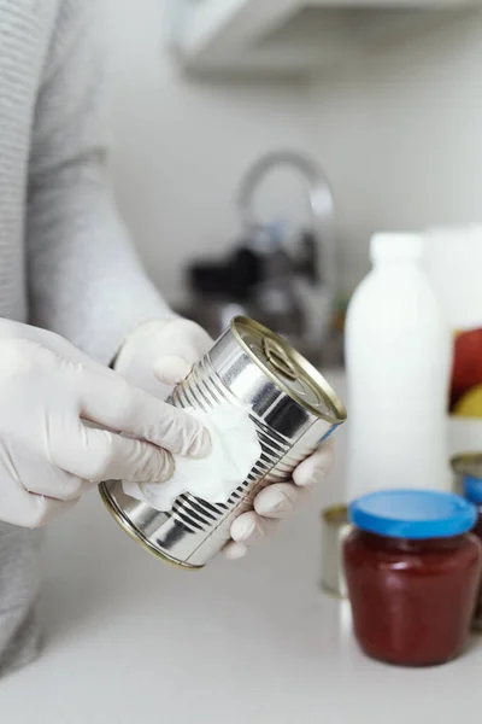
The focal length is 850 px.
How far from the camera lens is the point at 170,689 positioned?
53 centimetres

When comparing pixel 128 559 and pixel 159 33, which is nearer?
pixel 128 559

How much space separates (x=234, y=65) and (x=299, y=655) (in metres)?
1.66

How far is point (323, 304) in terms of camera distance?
68.8 inches

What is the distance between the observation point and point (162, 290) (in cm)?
207

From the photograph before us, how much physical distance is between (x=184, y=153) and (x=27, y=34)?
1.46m

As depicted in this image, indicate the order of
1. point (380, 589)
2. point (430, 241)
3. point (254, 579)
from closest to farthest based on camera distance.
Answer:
point (380, 589) → point (254, 579) → point (430, 241)

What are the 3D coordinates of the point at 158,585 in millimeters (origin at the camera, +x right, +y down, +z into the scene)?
(-66, 180, 686)

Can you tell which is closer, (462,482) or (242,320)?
(242,320)

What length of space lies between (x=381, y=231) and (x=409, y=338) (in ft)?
3.88

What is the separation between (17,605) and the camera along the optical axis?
1.81ft

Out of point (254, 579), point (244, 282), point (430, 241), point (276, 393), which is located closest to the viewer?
point (276, 393)

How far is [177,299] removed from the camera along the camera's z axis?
201 centimetres

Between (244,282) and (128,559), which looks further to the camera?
(244,282)

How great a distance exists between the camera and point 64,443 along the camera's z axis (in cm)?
46

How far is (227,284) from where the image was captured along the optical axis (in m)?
1.89

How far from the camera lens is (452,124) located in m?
1.46

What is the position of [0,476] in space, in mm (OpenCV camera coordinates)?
(-132, 62, 467)

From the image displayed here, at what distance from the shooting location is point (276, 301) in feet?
5.76

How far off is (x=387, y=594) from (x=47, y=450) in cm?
24

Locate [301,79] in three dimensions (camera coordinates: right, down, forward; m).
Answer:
(0.15, -0.70, 2.12)

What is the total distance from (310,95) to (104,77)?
145cm

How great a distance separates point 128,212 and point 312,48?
560 millimetres
